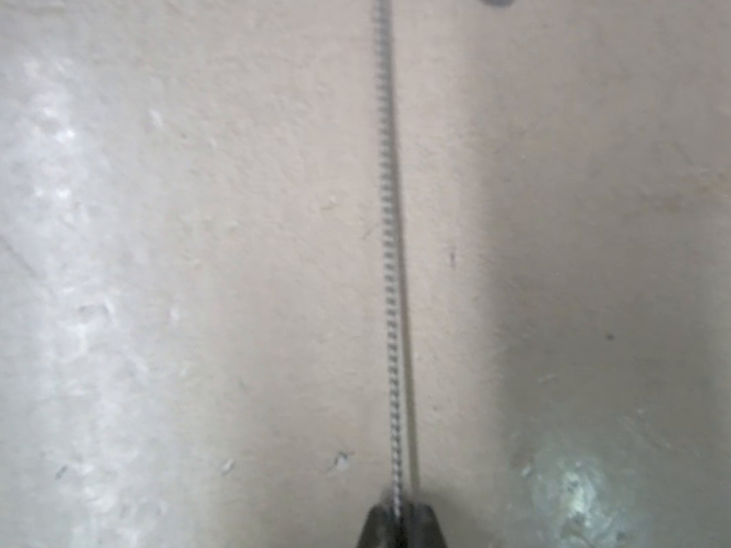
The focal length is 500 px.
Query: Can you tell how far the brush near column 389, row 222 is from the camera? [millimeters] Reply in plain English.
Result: The z-distance from the camera to the brush near column 389, row 222 is 97 mm.
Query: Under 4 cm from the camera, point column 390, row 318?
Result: nope
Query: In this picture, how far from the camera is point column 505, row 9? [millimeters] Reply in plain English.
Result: The range from the camera to point column 505, row 9 is 96 mm.
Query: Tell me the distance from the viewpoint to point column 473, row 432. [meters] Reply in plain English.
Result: Point column 473, row 432 appears at a camera distance of 0.101 m.
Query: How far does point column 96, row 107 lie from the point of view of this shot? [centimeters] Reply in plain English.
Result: The depth of point column 96, row 107 is 9.1 cm.
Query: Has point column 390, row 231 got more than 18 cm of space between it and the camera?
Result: nope
